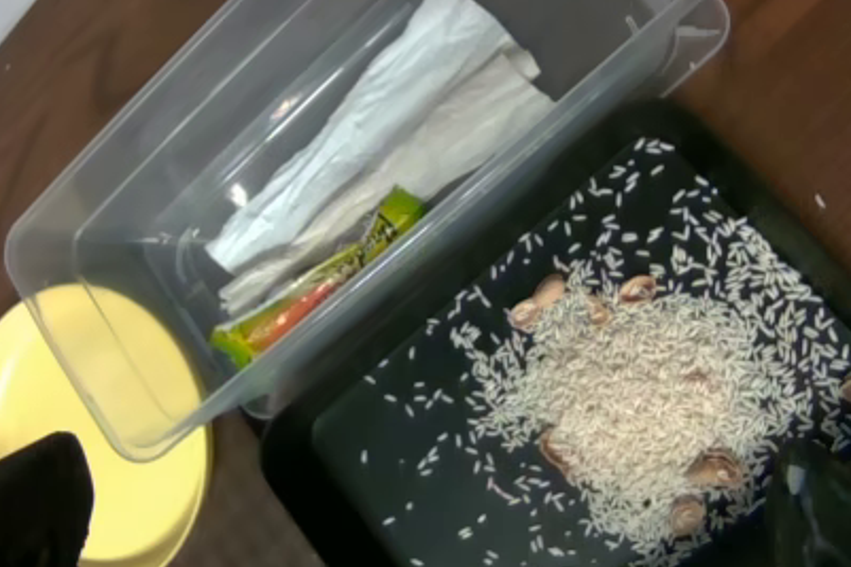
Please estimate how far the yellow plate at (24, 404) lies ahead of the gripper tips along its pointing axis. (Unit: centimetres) The yellow plate at (24, 404) is 28.9cm ahead.
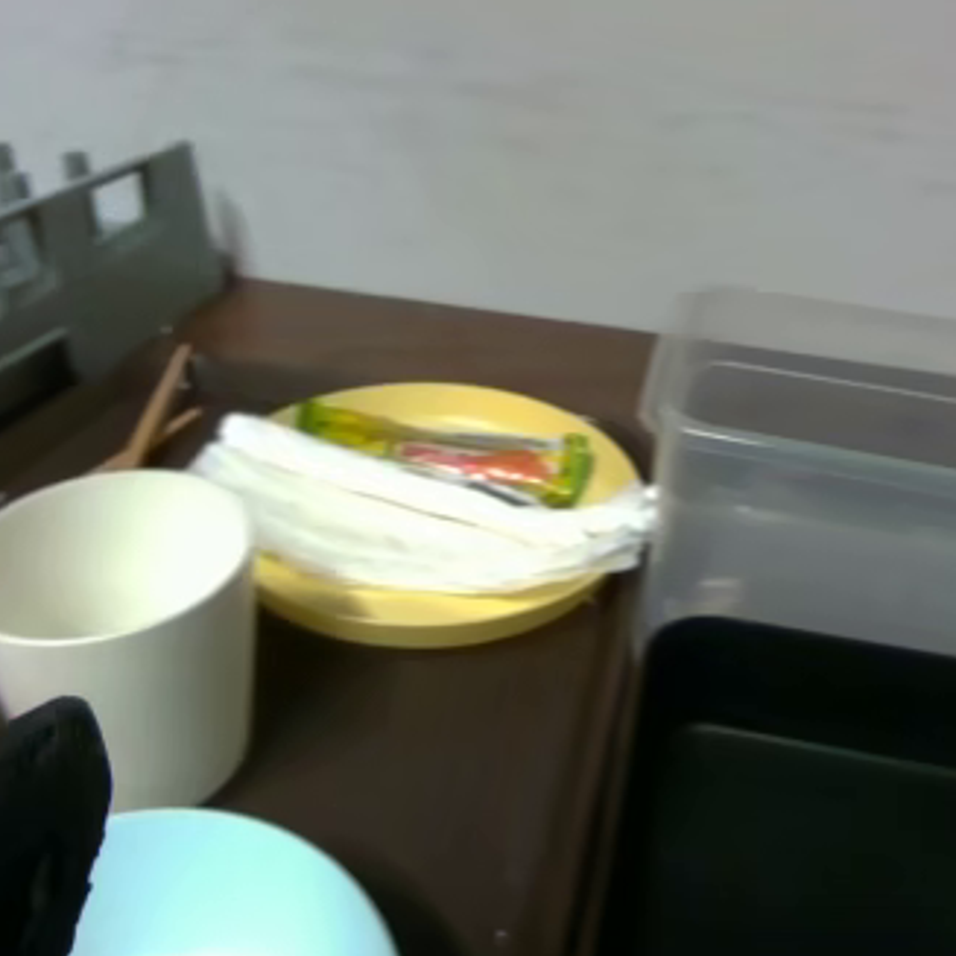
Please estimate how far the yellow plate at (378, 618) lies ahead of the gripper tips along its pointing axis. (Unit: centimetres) The yellow plate at (378, 618) is 22.5cm ahead.
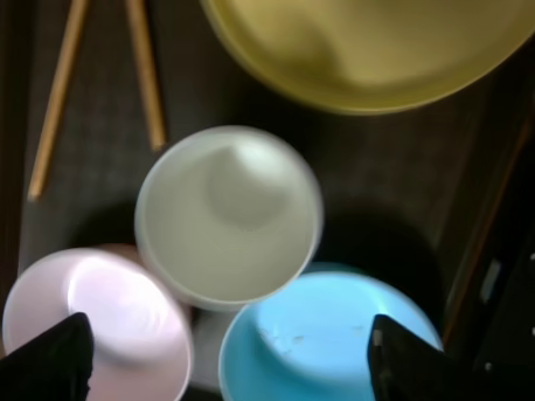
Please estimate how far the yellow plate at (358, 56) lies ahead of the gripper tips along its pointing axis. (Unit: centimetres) The yellow plate at (358, 56) is 15.6cm ahead.
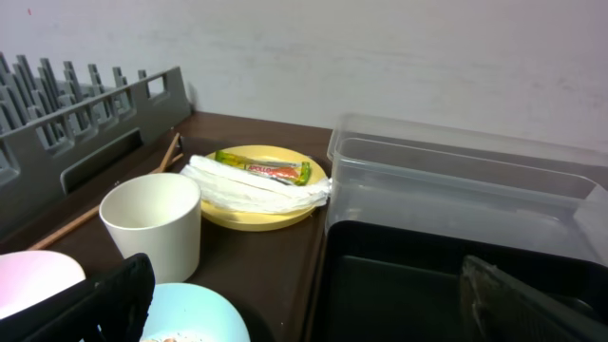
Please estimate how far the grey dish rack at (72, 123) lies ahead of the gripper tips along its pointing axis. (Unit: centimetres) The grey dish rack at (72, 123) is 30.7cm ahead.
